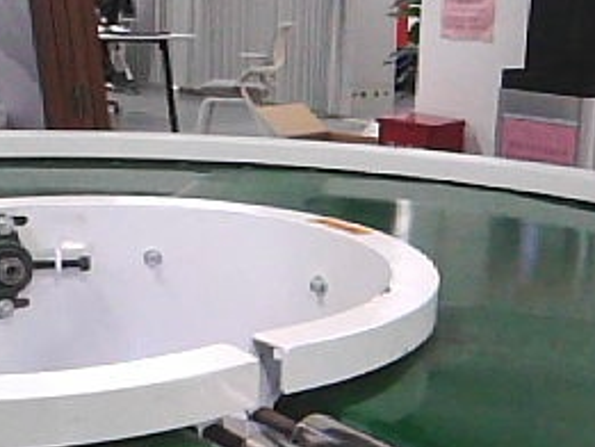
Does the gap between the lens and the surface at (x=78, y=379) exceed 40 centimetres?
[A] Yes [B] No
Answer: [A] Yes
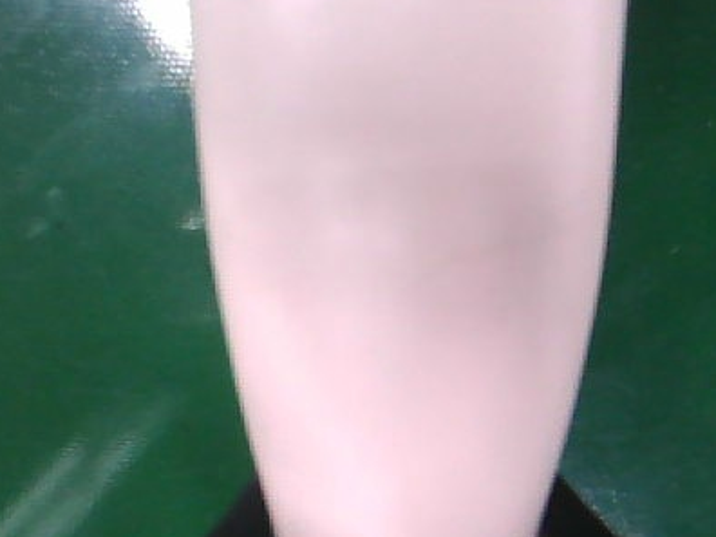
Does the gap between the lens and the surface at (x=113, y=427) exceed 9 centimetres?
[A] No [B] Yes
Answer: [B] Yes
